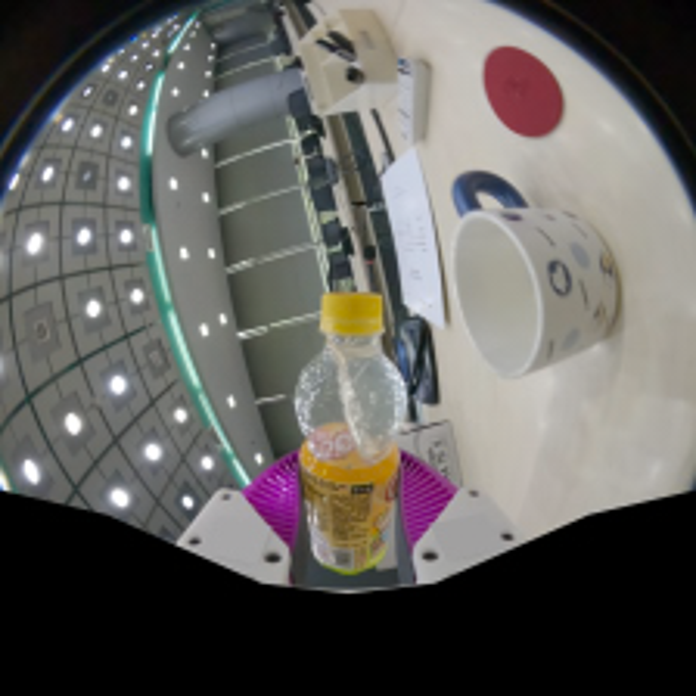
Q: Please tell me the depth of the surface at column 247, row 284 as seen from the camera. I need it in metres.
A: Around 5.00 metres.
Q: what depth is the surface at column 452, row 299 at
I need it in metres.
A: Roughly 0.38 metres from the viewpoint.
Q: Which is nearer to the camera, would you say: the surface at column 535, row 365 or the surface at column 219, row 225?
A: The surface at column 535, row 365 sits closer.
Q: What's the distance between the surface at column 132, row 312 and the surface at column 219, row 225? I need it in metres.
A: It's about 3.48 metres.
